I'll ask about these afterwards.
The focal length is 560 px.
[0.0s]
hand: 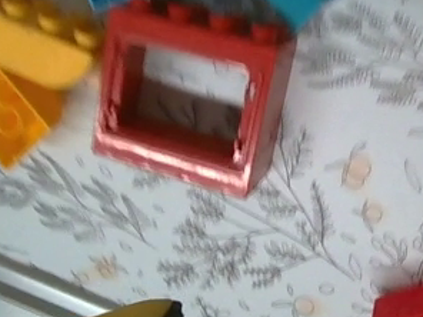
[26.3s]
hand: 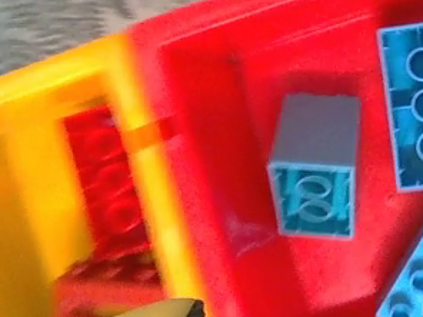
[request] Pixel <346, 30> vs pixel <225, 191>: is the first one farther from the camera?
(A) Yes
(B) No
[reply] A
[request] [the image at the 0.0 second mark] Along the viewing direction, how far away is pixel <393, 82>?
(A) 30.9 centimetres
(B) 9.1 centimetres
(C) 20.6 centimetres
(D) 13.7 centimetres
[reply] C
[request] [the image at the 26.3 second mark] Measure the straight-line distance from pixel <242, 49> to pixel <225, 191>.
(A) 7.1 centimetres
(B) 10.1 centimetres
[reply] A
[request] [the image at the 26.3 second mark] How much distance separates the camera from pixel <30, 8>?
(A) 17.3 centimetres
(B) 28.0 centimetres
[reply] B
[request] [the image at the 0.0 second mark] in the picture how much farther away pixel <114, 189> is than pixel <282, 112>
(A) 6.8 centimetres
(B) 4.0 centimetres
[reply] B
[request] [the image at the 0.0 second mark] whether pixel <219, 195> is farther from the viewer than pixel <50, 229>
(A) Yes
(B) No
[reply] B
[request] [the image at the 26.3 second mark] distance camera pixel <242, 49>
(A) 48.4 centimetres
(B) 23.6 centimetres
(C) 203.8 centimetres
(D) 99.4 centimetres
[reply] B
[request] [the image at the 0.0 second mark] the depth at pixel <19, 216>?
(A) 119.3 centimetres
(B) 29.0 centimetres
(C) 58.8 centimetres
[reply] B
